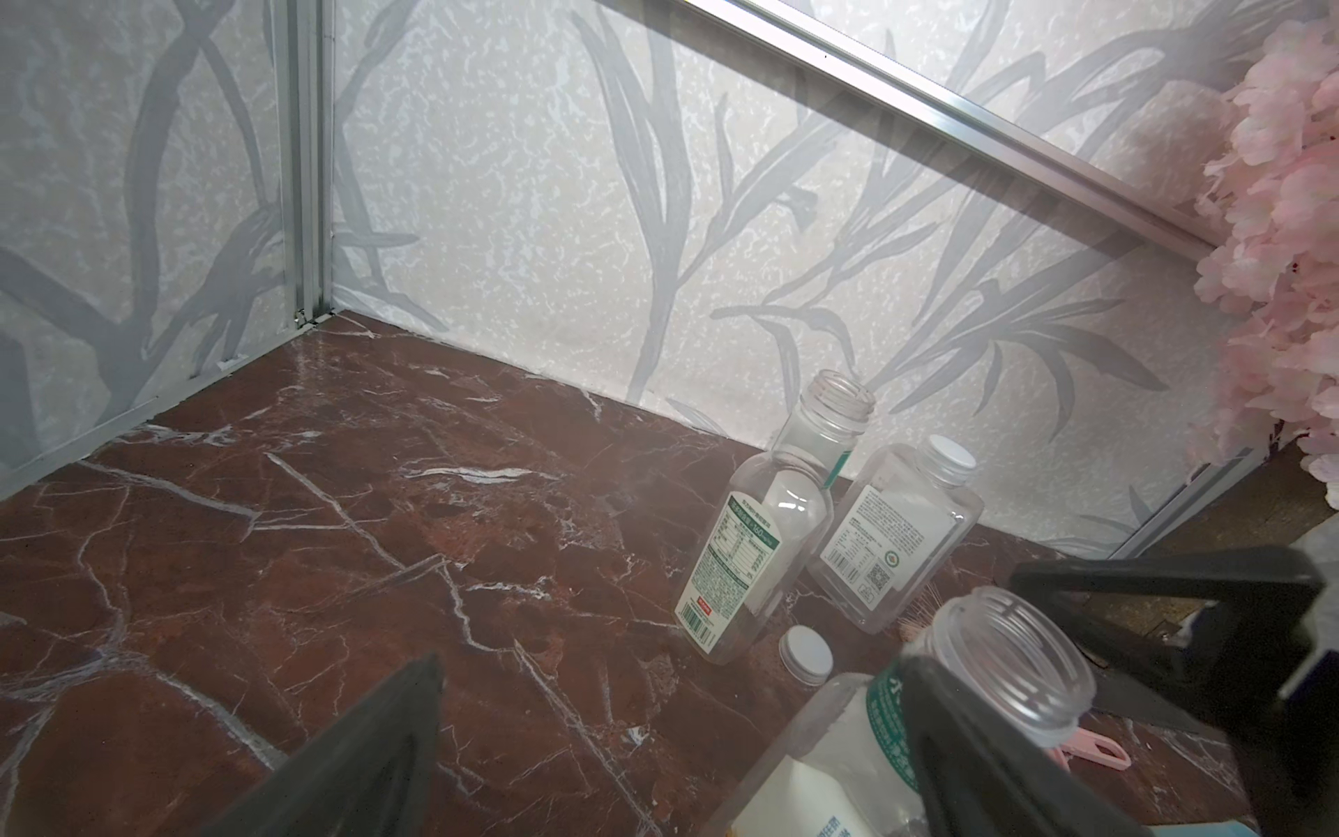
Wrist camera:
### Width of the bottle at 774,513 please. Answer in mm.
60 mm

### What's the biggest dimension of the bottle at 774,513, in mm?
200 mm

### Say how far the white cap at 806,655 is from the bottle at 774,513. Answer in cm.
14.6 cm

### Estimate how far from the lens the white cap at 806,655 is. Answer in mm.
357 mm

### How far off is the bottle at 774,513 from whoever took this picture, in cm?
27.9 cm

